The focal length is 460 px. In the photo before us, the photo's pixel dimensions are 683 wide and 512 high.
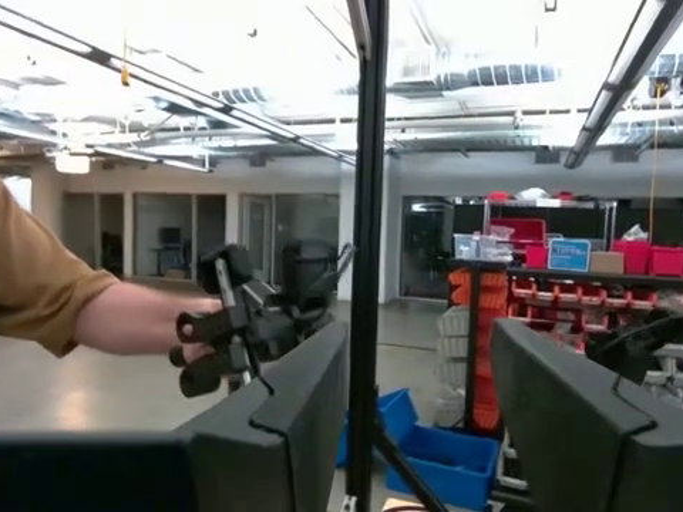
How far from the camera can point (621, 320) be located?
2074 millimetres

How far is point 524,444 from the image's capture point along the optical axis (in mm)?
84

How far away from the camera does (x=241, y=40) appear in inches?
157.87

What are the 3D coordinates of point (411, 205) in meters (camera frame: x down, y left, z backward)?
(-0.610, -0.863, -5.502)

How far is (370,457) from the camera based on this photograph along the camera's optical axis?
75.8 centimetres

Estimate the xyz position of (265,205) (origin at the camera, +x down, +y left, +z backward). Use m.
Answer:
(-0.630, 0.937, -5.803)

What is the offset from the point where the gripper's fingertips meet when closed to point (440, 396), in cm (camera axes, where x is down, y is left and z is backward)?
(90.5, -63.8, -285.8)

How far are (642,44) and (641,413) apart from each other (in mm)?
2709

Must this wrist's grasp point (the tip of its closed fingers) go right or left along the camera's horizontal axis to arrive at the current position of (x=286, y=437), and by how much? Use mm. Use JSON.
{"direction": "left", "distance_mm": 25}

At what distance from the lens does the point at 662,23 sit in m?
1.905

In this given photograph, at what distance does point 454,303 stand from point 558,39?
2375mm

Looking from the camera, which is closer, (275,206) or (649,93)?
(649,93)

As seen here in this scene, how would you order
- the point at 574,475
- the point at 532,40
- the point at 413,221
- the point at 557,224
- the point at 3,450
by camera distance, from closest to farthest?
the point at 3,450, the point at 574,475, the point at 532,40, the point at 557,224, the point at 413,221

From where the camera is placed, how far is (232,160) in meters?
5.899

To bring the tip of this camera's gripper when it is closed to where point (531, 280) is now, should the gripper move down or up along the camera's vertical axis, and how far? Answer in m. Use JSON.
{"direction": "down", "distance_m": 0.109}

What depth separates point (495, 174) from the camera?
5.206 metres

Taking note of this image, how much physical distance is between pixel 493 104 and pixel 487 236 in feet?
6.911

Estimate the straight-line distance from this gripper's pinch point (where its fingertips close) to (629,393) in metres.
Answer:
0.050

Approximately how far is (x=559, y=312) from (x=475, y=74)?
2.467m

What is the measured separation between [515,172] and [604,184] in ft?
3.070

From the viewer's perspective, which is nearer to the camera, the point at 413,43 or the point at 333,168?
the point at 413,43

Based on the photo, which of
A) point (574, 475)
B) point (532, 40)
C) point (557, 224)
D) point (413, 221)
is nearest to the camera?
point (574, 475)

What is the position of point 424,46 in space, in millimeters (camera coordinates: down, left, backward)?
(-1840, -736, -3962)

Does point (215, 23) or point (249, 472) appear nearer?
point (249, 472)

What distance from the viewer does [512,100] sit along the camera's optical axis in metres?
4.331

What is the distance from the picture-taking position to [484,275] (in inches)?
109.94

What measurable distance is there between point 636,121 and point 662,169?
663 mm
